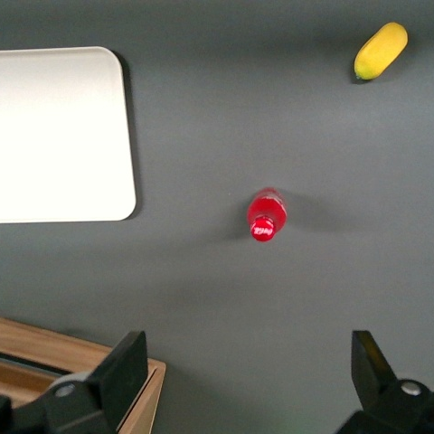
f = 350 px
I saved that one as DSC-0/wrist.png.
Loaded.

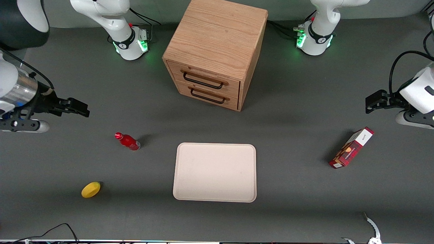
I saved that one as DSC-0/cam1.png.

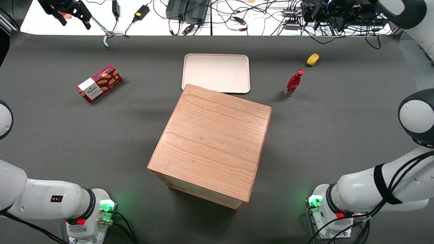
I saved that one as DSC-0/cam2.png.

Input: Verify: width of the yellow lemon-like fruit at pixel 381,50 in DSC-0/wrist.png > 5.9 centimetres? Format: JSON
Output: {"answer": false}
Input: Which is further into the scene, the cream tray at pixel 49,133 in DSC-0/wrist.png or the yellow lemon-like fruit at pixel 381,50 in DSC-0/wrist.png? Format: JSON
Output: {"answer": "cream tray"}
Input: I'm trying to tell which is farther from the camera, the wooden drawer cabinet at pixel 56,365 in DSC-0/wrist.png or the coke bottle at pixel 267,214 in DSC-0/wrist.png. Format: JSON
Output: {"answer": "wooden drawer cabinet"}
